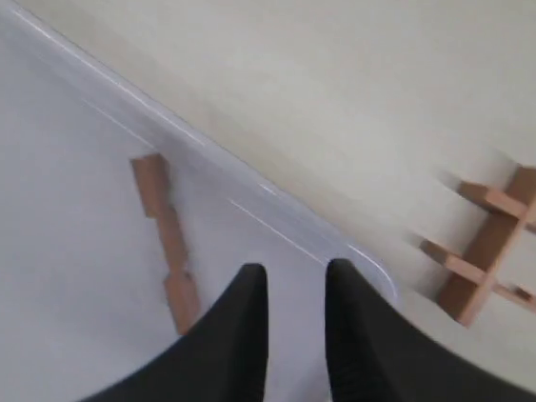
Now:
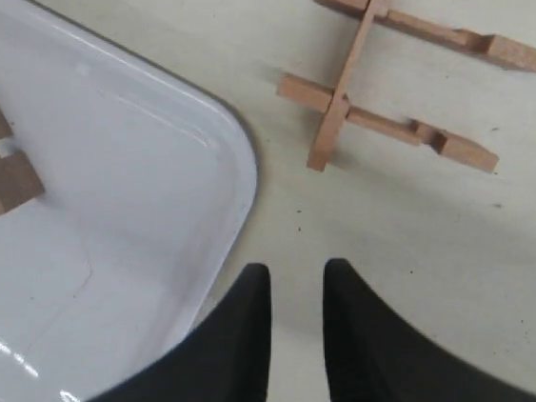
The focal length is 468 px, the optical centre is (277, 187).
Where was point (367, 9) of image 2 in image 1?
[522, 218]
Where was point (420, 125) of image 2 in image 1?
[532, 298]
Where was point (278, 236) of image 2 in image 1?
hidden
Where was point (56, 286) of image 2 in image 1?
hidden
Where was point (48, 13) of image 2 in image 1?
[255, 173]
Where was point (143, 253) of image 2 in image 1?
[276, 381]
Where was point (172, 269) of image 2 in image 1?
[300, 397]
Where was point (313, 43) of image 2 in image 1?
[453, 223]
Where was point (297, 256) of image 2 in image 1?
hidden
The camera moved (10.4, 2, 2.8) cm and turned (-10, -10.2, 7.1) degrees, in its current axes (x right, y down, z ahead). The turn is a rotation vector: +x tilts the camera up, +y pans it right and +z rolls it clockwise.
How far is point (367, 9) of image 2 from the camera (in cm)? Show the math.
Same point in image 1: (522, 218)
Lens distortion: small
Without the rotation = (522, 218) rotated by (10, 10.2, -7.1) degrees = (641, 94)
Parallax in x = 641 - 367 = 274 px
Pixels from centre = 641 - 277 = 364 px
Depth = (focal length * move right - pixels from centre * move ahead) / parallax = (468 * 10.4 - 364 * 2.8) / 274 = (4867.2 - 1019.2) / 274 = 3848 / 274 = 14.0 cm
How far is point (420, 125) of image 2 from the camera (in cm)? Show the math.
Same point in image 1: (532, 298)
Lens distortion: small
Without the rotation = (532, 298) rotated by (10, 10.2, -7.1) degrees = (654, 182)
Parallax in x = 654 - 420 = 234 px
Pixels from centre = 654 - 277 = 377 px
Depth = (focal length * move right - pixels from centre * move ahead) / parallax = (468 * 10.4 - 377 * 2.8) / 234 = (4867.2 - 1055.6) / 234 = 3811.6 / 234 = 16.3 cm
